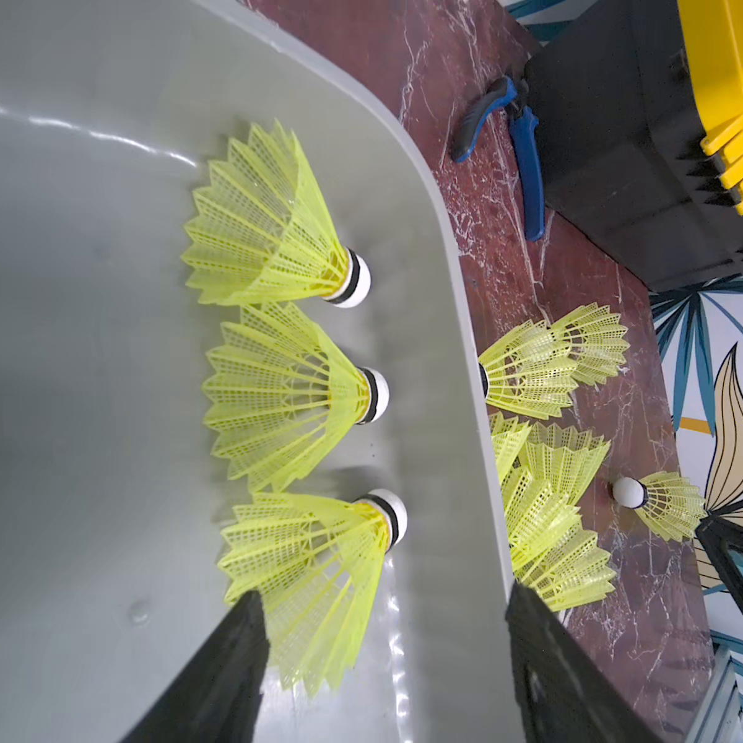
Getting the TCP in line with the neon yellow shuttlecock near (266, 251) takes 4.4 centimetres to the left and 5.5 centimetres up.
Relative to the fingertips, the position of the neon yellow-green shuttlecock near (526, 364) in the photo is higher.
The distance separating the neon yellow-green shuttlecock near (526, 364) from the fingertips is 19.2 centimetres.
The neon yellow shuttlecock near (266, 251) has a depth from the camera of 15.3 centimetres.
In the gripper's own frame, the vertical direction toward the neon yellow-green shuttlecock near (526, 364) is down.
